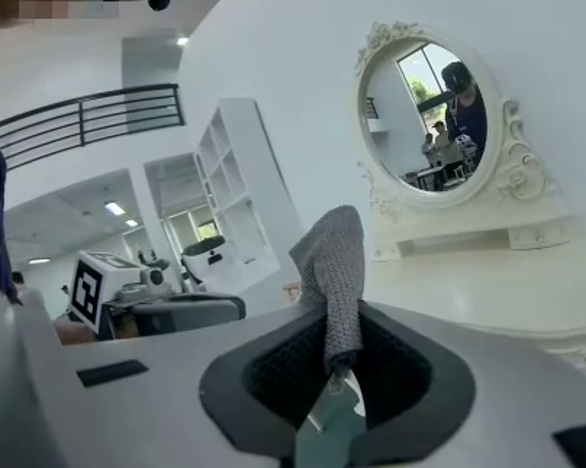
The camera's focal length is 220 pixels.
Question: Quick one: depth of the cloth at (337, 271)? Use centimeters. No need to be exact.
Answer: 11 cm

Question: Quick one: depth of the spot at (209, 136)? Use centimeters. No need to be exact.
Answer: 148 cm

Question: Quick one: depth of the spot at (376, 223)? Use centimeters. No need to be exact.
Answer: 83 cm

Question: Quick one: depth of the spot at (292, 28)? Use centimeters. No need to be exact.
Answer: 79 cm

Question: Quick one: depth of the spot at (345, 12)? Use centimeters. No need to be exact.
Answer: 56 cm

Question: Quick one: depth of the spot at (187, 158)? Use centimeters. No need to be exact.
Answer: 281 cm

